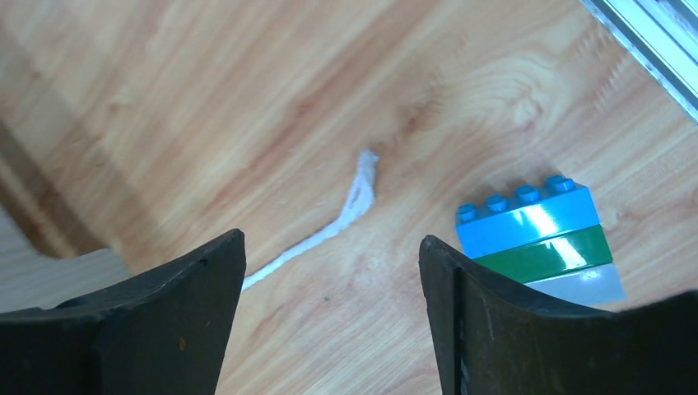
Query: which one is more distant pixel (170,338) or pixel (376,376)
A) pixel (376,376)
B) pixel (170,338)
Result: A) pixel (376,376)
Query: For this image, is the camera closer to pixel (406,143) or not, when compared with pixel (75,80)?
A) No
B) Yes
Result: B) Yes
Query: What's the depth to pixel (212,17)?
A) 111 mm
B) 237 mm
C) 509 mm
D) 1092 mm
Result: B) 237 mm
